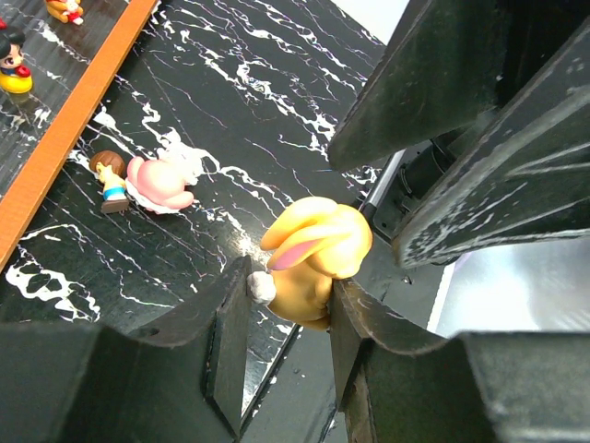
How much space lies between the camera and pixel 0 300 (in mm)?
245

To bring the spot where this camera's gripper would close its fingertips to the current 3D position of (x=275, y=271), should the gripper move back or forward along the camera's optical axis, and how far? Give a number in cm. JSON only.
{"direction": "back", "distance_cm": 2.8}

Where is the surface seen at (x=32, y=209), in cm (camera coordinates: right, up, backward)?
(-18.9, 1.1, -25.5)

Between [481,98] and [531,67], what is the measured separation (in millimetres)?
19

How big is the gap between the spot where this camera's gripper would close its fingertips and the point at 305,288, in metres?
0.03

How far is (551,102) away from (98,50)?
408 mm

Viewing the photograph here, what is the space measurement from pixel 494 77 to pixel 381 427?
0.13 metres

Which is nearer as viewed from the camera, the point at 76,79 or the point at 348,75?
the point at 76,79

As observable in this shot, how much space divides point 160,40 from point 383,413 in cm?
44.5

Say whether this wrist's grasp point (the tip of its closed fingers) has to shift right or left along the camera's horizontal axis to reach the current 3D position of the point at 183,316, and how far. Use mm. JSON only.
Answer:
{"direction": "left", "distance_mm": 25}

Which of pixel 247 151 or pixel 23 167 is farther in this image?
pixel 247 151

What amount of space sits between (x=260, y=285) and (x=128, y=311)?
0.20 metres

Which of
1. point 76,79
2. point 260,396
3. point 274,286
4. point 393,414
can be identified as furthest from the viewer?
point 76,79

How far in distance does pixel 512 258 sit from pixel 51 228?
0.52 meters

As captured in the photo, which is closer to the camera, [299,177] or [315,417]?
[315,417]

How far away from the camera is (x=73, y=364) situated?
0.105 feet

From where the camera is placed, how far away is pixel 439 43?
12.4 centimetres

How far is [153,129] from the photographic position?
0.35 meters

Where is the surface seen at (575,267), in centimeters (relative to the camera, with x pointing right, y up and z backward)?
(41.7, -6.3, -53.0)

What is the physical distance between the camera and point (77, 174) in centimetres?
30.1

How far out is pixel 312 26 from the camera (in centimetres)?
52.2

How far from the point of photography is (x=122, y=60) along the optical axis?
0.35 meters

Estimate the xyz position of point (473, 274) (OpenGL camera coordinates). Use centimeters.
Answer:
(21.7, -6.1, -43.7)

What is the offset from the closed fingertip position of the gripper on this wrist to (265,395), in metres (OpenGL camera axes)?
(-0.023, -0.117, -0.136)

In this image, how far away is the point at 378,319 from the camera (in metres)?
0.09

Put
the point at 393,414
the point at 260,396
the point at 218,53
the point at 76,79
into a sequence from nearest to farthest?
the point at 393,414 < the point at 260,396 < the point at 76,79 < the point at 218,53

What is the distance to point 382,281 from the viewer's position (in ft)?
1.23
